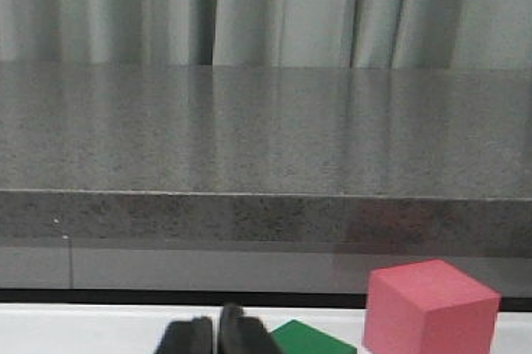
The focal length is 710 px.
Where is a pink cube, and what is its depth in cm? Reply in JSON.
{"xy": [432, 315], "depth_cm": 45.2}
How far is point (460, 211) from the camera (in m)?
0.537
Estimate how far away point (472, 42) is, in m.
1.179
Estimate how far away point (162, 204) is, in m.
0.536
